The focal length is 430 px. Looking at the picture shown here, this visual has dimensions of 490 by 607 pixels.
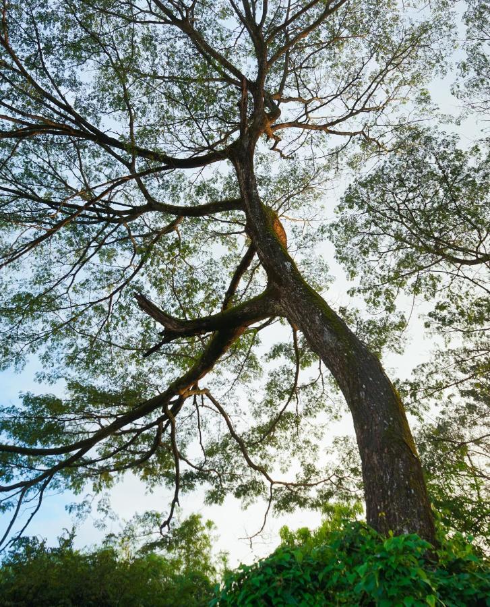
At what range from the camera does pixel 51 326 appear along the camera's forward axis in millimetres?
6520

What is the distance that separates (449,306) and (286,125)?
3912 mm

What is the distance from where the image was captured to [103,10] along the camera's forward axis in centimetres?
588

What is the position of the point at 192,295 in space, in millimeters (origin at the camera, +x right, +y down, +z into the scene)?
(-884, -130, 7168)

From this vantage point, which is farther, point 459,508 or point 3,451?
point 3,451

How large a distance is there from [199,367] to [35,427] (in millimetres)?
2603

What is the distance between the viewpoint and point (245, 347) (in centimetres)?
746

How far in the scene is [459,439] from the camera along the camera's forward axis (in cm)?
576

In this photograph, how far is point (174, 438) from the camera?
620cm

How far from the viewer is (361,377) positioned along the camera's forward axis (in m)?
3.34

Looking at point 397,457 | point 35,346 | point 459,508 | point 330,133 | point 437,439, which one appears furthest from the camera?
point 330,133

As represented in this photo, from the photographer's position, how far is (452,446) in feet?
17.5

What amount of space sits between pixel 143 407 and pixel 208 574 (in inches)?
180

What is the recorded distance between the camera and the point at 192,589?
5.91 meters

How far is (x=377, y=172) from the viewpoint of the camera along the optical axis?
612 centimetres

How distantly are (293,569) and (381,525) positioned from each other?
0.88 m

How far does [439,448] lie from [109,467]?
15.0 ft

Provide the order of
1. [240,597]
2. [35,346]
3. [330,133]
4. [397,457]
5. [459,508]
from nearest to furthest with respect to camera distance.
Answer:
[240,597], [397,457], [459,508], [35,346], [330,133]

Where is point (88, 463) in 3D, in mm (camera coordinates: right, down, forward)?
(-2011, 2050, 5484)

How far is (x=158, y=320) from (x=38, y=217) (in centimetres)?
301

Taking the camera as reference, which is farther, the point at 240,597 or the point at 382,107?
the point at 382,107

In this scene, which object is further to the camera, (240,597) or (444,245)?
(444,245)

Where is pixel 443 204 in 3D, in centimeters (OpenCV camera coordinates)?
(261, -130, 561)
